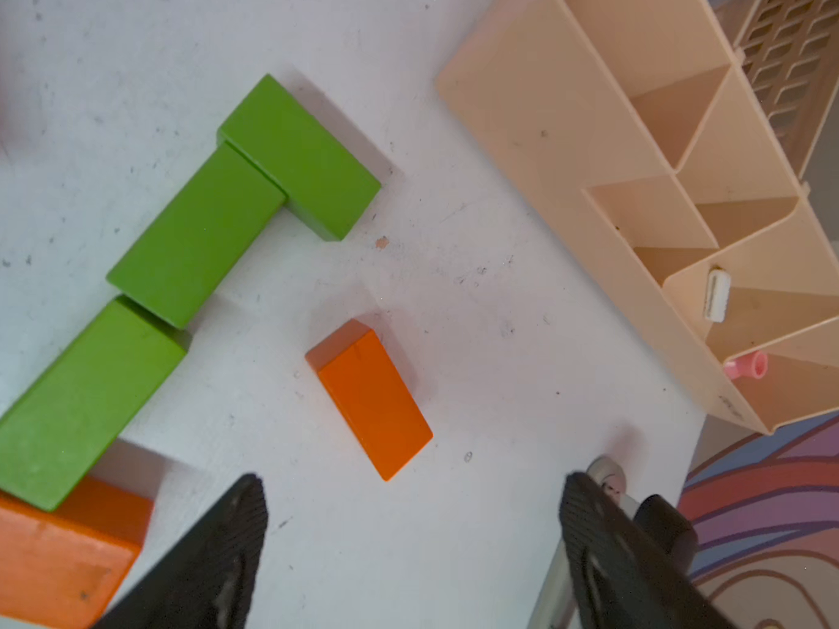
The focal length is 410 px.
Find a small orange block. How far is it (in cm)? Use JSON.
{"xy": [369, 398], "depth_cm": 18.1}
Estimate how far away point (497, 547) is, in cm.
24.9
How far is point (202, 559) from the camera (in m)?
0.07
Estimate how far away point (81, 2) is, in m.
0.15
